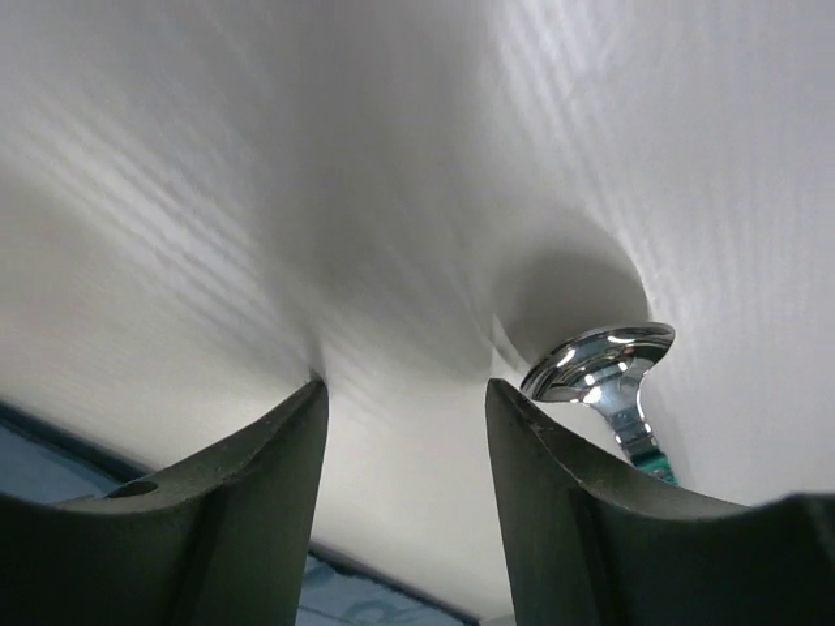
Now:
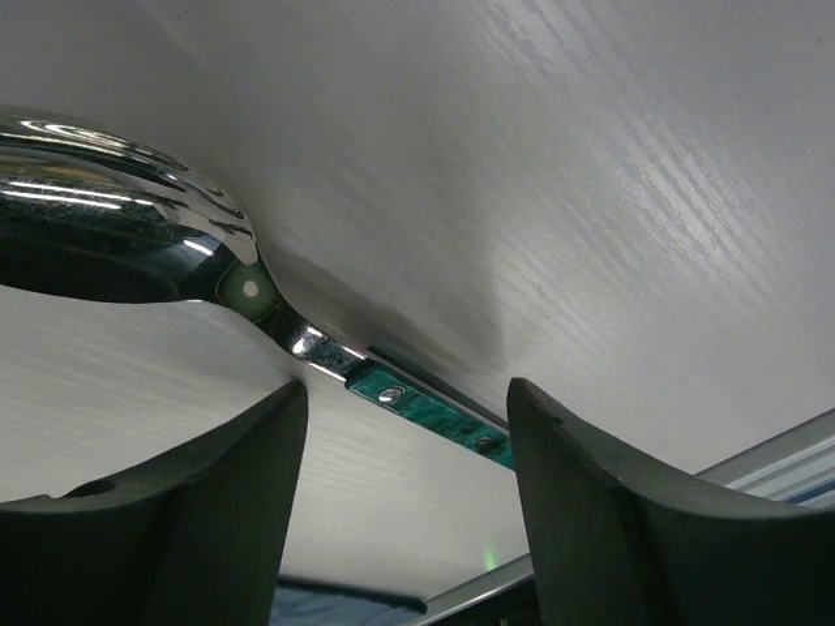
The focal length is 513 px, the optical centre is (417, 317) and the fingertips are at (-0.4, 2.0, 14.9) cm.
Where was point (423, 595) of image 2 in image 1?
[479, 616]
